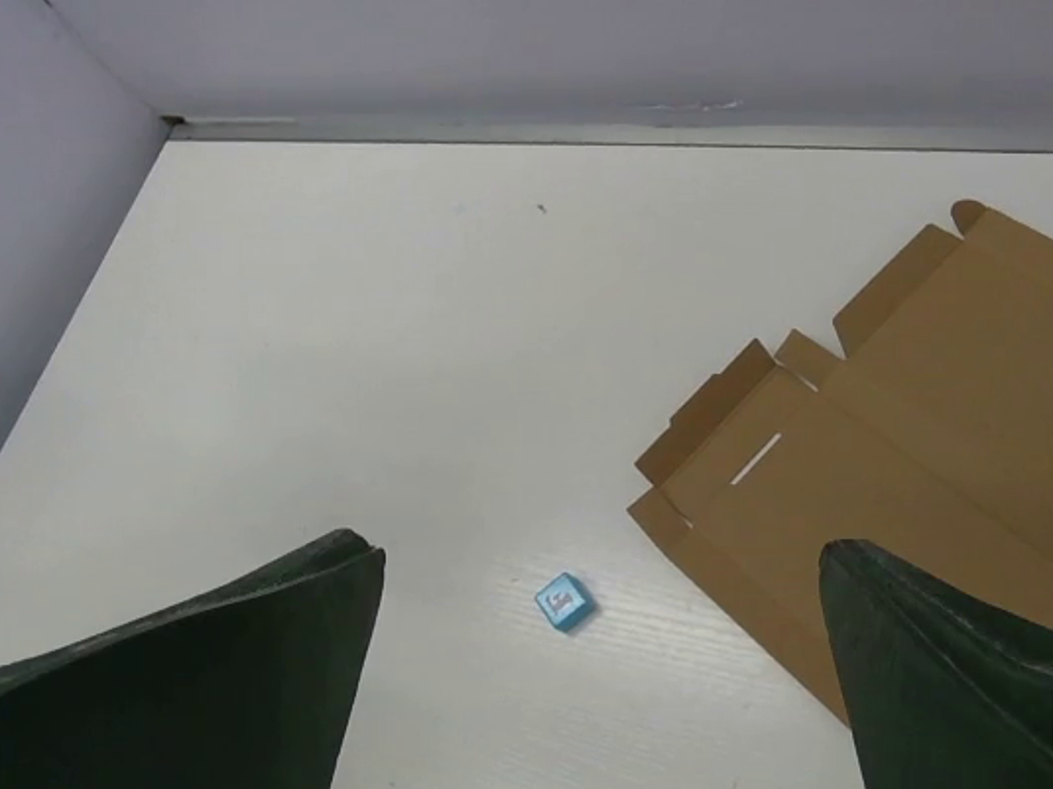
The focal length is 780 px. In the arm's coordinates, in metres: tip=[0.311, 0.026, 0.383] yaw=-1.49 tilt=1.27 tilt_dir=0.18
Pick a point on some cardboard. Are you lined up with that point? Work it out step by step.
Cardboard: at (1024, 408)
Where the gripper would land if lowered straight down: (786, 694)
Offset right in the image ≈ 0.167 m
Offset up in the image ≈ 0.175 m
Image right, in the arm's axes = (cos(yaw), sin(yaw)) = (cos(-1.49), sin(-1.49)) = (0.081, -0.997)
Image up, in the arm's axes = (-sin(yaw), cos(yaw)) = (0.997, 0.081)
Move = offset right * image right + offset up * image up = 0.167 * (0.081, -0.997) + 0.175 * (0.997, 0.081) = (0.188, -0.152) m
Goal = tip + move = (0.311, 0.026) + (0.188, -0.152) = (0.499, -0.126) m
Length of the move = sqrt(0.188^2 + (-0.152)^2) = 0.242 m
Lined up (within 0.02 m)? 0.242 >= 0.02, so no
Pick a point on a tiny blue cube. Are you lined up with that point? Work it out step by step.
Tiny blue cube: at (565, 601)
Where the gripper would land if lowered straight down: (786, 694)
Offset right in the image ≈ -0.142 m
Offset up in the image ≈ 0.064 m
Image right, in the arm's axes = (cos(yaw), sin(yaw)) = (cos(-1.49), sin(-1.49)) = (0.081, -0.997)
Image up, in the arm's axes = (-sin(yaw), cos(yaw)) = (0.997, 0.081)
Move = offset right * image right + offset up * image up = -0.142 * (0.081, -0.997) + 0.064 * (0.997, 0.081) = (0.052, 0.147) m
Goal = tip + move = (0.311, 0.026) + (0.052, 0.147) = (0.363, 0.173) m
Length of the move = sqrt(0.052^2 + 0.147^2) = 0.156 m
Lined up (within 0.02 m)? 0.156 >= 0.02, so no
